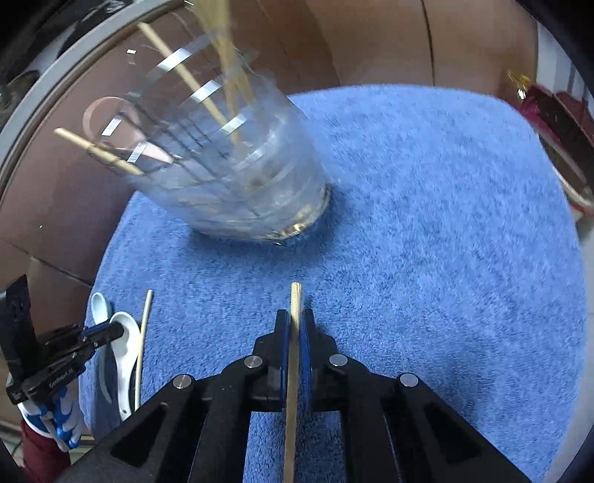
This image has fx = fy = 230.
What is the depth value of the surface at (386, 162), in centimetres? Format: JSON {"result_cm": 16.8}
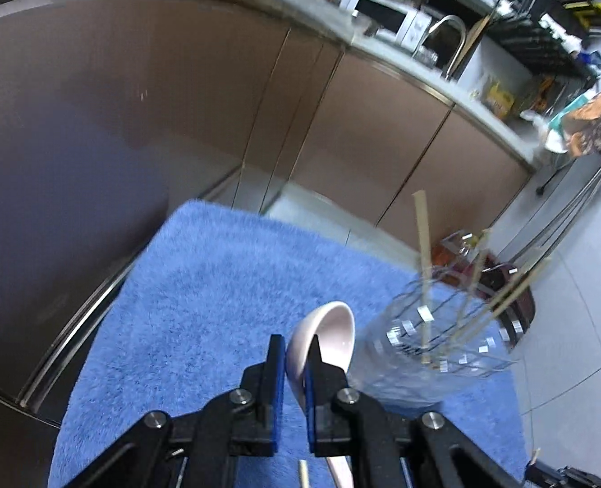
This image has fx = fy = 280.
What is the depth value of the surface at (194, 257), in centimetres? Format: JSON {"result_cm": 29.3}
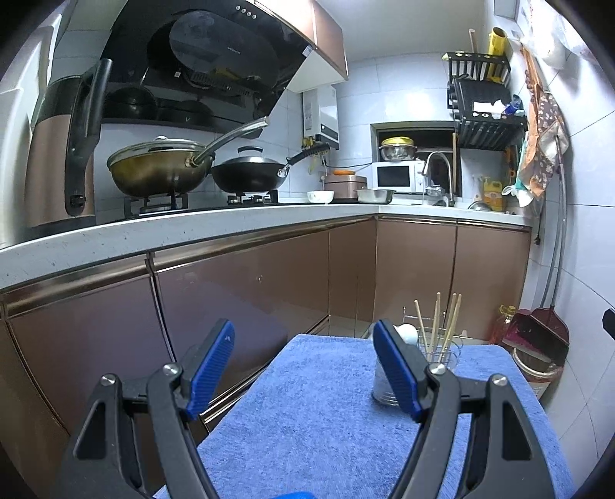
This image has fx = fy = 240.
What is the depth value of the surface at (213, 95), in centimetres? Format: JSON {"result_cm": 75.2}
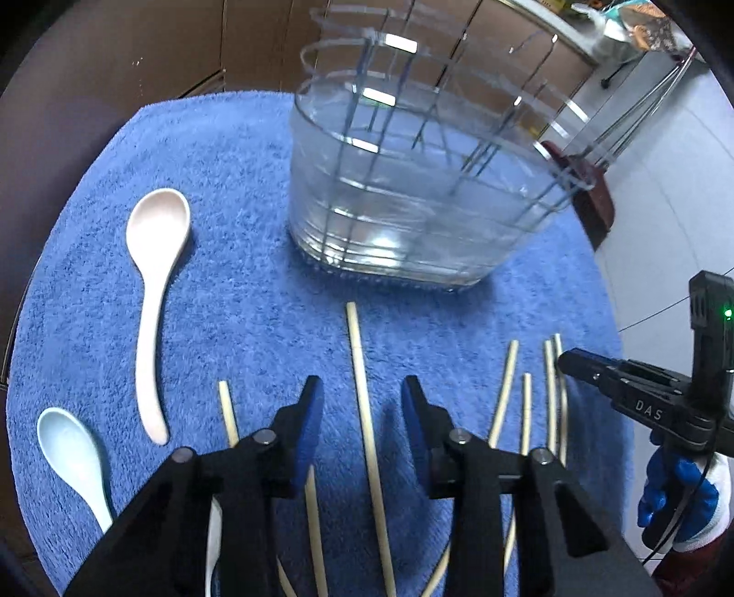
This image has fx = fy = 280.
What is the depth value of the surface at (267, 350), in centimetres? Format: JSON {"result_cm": 15.3}
